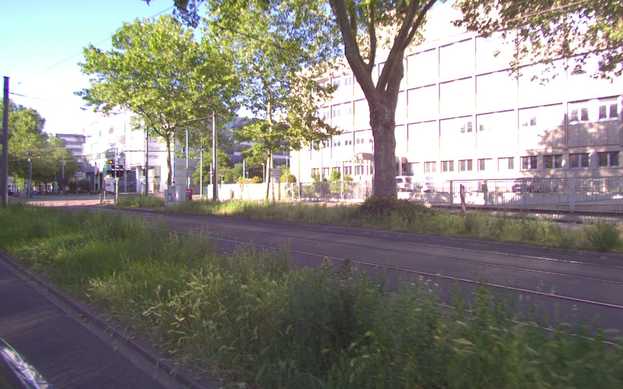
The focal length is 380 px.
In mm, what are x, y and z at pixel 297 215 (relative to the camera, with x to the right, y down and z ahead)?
(-579, 855, 15846)

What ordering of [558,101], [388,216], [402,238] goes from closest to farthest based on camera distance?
[402,238] < [388,216] < [558,101]

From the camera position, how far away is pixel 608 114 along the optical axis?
139ft

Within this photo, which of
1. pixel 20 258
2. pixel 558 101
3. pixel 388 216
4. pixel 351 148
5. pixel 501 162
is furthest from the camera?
pixel 351 148

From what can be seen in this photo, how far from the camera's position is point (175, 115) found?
28645 millimetres

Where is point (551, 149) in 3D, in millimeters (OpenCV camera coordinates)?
(25463, -4594, 38839)

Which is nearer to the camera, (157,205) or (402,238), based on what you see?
(402,238)

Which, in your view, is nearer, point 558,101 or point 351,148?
point 558,101

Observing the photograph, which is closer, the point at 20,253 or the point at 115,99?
the point at 20,253

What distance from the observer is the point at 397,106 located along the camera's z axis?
48.6ft

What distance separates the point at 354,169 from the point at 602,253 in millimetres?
50219

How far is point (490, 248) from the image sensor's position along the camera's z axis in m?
9.12

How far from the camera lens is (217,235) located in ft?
41.6

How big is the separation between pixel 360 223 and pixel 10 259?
30.8 feet

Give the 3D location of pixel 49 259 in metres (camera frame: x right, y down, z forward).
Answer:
(-4.78, 1.15, 7.09)

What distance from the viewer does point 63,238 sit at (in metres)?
8.81

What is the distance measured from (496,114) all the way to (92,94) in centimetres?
4066

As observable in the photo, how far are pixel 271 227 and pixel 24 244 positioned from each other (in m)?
8.04

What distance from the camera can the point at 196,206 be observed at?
21870 mm

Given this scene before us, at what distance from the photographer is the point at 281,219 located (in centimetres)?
1584

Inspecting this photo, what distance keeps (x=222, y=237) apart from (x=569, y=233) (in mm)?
10219

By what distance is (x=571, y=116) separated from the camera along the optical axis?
37790mm

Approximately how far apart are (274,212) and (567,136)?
35653 millimetres
